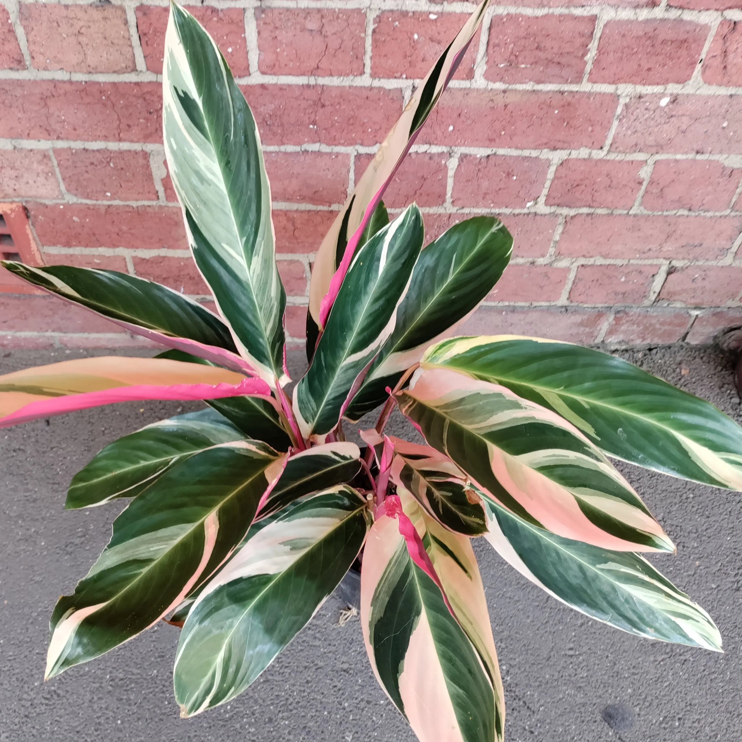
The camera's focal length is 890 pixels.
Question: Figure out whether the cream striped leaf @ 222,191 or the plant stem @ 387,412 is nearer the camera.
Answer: the cream striped leaf

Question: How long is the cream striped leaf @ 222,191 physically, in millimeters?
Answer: about 304 millimeters

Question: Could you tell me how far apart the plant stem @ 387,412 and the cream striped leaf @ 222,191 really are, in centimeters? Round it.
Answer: about 24 centimeters

